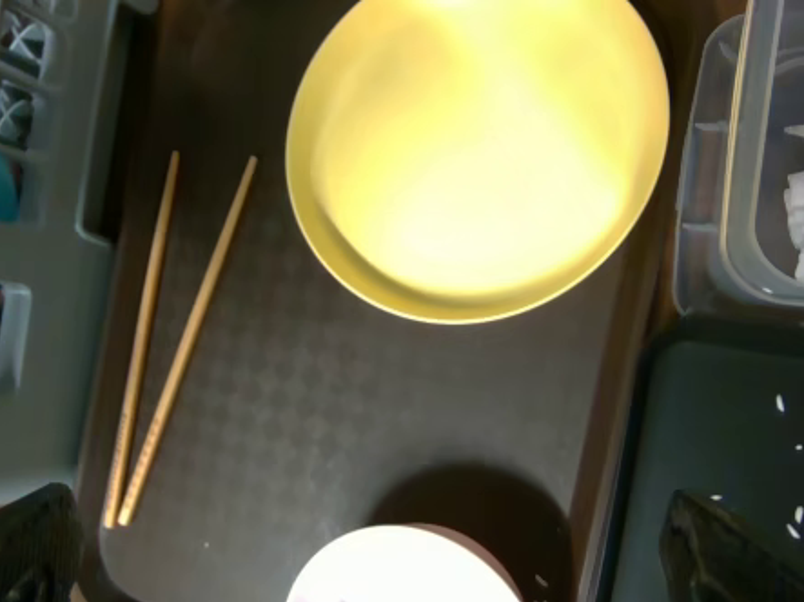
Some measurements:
[request] how much to nudge the hand left or right for the yellow plate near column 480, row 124
[1] left by 58mm [2] right by 58mm
[reply] 2
[request] how much to nudge the hand left or right for the white bowl near column 402, row 590
[reply] Right by 19mm
[request] In the image seen by the wrist camera, must the arm shift upward or downward to aim at the white bowl near column 402, row 590?
[1] down [2] up
[reply] 1
[request] How far forward must the end effector still travel before its fingertips come level with the white bowl near column 402, row 590?
[1] 74mm [2] 143mm [3] 277mm [4] 38mm
[reply] 2
[request] Would a 180mm advance of the TCP along its approach vector fall short of the yellow plate?
[1] No [2] Yes
[reply] 2
[request] in my own camera frame should I move up or down so I'm pointing straight at the yellow plate
[1] up [2] down
[reply] 1
